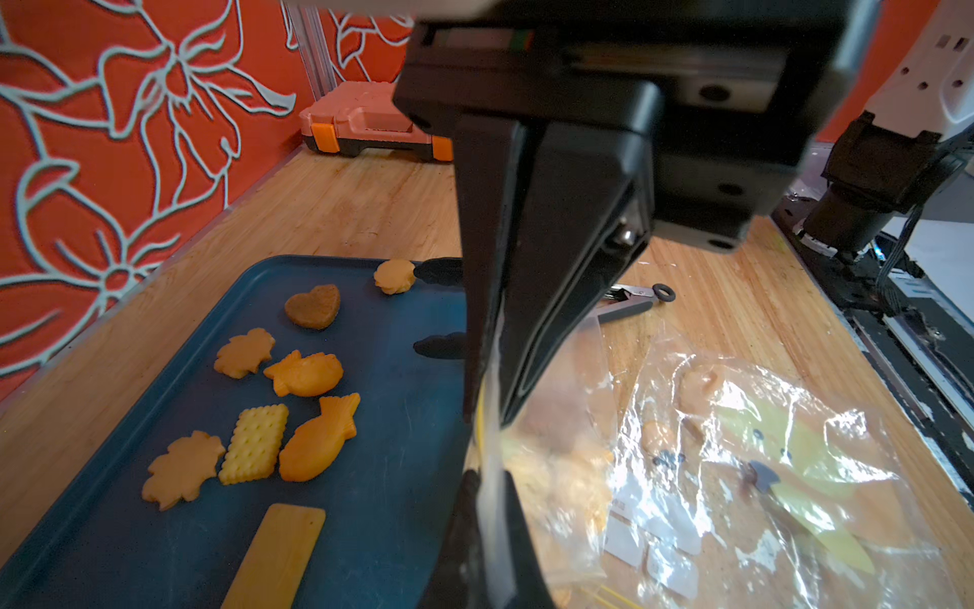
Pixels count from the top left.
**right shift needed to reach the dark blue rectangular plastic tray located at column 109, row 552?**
No.

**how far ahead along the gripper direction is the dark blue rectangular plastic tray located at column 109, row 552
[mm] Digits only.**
53

